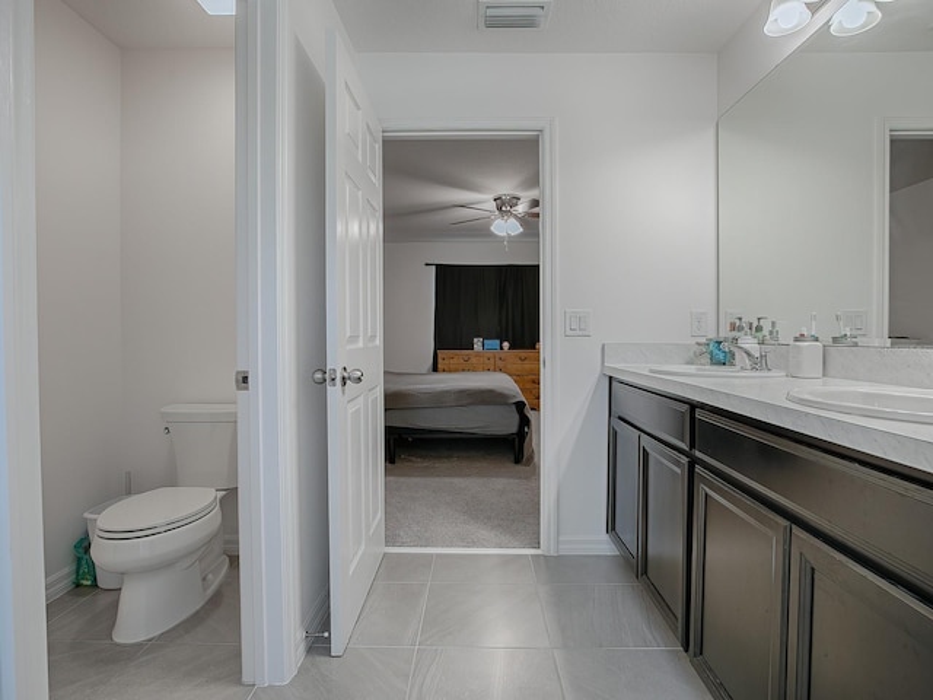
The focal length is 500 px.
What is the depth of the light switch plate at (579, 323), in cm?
231.4
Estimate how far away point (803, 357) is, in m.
1.656
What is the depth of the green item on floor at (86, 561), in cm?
203.9
